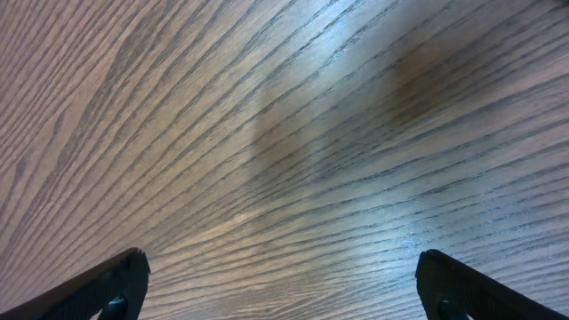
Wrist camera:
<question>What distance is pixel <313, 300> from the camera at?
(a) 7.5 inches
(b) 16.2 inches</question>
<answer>a</answer>
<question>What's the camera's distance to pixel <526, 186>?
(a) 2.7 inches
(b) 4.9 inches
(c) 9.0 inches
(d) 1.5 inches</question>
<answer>b</answer>
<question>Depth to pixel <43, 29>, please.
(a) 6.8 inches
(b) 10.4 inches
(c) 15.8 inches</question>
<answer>a</answer>
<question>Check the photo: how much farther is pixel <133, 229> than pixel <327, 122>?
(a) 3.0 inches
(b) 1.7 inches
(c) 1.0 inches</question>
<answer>a</answer>
